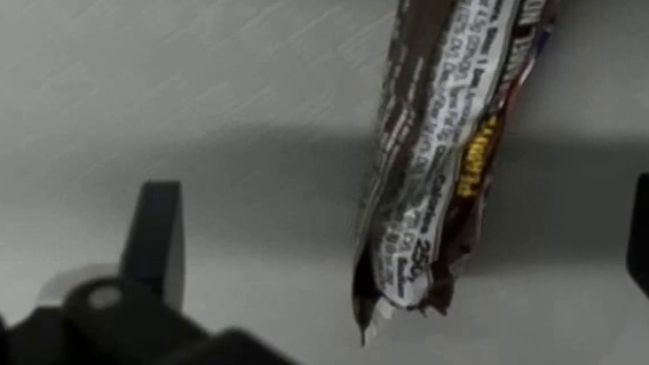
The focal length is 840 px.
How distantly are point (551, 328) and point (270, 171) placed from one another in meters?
0.093

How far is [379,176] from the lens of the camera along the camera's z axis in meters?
0.192

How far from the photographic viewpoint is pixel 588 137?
208 millimetres

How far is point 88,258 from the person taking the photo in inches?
8.79

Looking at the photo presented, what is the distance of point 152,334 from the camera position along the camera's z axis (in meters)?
0.104

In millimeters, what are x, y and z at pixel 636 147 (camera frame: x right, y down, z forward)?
(75, -9, 210)

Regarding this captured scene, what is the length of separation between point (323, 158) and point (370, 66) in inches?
1.06

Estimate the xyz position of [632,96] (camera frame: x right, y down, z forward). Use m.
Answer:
(0.072, -0.021, 0.203)

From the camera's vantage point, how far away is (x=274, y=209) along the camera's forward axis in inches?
8.53

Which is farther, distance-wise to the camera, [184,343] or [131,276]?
[131,276]

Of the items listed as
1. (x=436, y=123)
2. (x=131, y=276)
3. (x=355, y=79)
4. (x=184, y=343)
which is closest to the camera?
(x=184, y=343)

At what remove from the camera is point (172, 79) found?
0.641 ft

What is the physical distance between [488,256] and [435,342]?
3.2 cm

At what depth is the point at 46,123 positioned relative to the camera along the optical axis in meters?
0.201

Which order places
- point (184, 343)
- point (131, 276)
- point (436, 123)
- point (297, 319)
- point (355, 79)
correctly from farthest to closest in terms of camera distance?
point (297, 319) → point (355, 79) → point (436, 123) → point (131, 276) → point (184, 343)

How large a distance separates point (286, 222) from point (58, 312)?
10.6 cm

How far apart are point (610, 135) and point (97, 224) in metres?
0.131

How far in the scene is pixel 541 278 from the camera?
9.12 inches

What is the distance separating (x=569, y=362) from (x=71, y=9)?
6.62 inches

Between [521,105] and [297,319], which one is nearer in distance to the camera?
[521,105]

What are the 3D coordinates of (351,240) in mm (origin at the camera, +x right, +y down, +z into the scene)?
(7, 15, 223)

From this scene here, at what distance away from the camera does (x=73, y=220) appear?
217 millimetres
